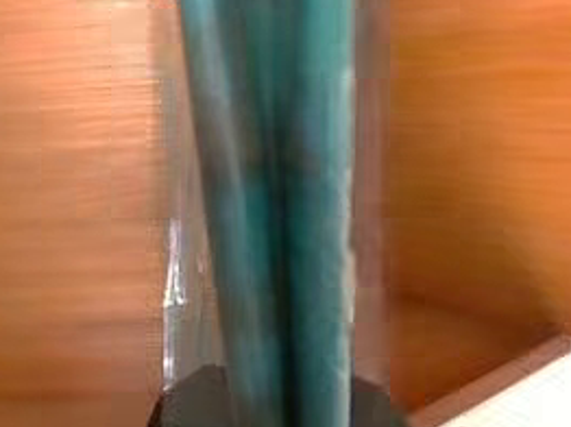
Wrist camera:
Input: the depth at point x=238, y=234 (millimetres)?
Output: Estimated at 65 millimetres.
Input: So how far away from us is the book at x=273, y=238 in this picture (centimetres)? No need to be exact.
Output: Close to 7 centimetres.
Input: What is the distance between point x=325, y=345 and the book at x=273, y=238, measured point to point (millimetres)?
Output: Close to 9 millimetres.
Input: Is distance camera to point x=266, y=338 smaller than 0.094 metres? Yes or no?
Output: yes
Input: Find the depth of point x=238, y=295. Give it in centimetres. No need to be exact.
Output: Approximately 7 centimetres.
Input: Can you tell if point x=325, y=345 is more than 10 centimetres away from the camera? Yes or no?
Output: no
